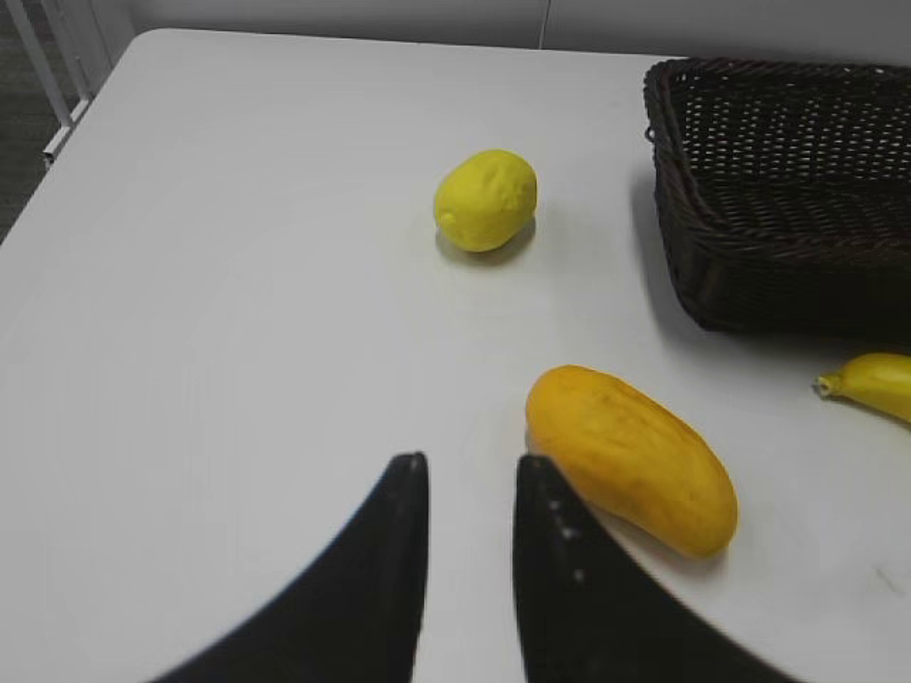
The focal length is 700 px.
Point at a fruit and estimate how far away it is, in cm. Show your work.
Pixel: (631, 458)
Opposite edges: (531, 391), (735, 527)
Span in pixels = √((735 − 531)² + (527 − 391)²) = 245 px
Physical span ≈ 11.7 cm
Distance = focal length × physical span / span in pixels = 700 × 11.7 / 245 = 33.4 cm
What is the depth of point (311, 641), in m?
0.068
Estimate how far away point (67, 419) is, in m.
0.391
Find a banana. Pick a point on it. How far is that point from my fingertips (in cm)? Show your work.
Where the fingertips would meet: at (471, 509), depth ≈ 12.0 cm
Banana: at (874, 380), depth ≈ 40.4 cm
Ahead = object depth − fingertip depth = 40.4 − 12.0 = 28.4 cm
Right of the fingertips ≈ 23.6 cm
Down from the fingertips ≈ 0.2 cm
Distance = √(ahead² + right² + down²) = √(28.4² + 23.6² + 0.2²) = 36.9 cm
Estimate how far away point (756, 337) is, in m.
0.452
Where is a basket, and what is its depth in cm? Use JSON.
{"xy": [783, 160], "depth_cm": 51.2}
